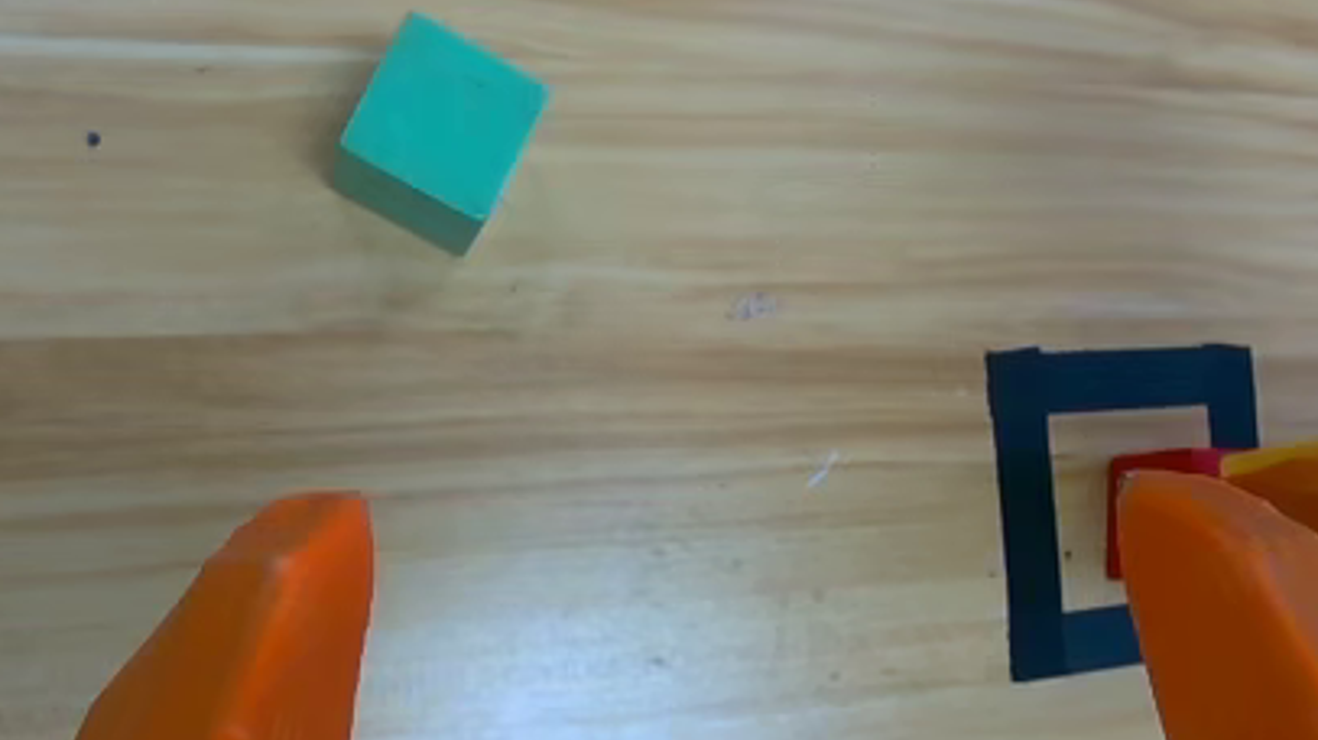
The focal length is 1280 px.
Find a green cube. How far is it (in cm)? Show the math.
Location: (439, 131)
Endpoints: (361, 92), (511, 175)
Apparent size = √((511 - 361)² + (175 - 92)²) = 171 px
True size ≈ 4.1 cm
Depth = focal length × true size / apparent size = 1280 × 4.1 / 171 = 30.7 cm
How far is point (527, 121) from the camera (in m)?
0.321
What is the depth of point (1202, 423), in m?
0.423
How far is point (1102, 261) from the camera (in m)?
0.416
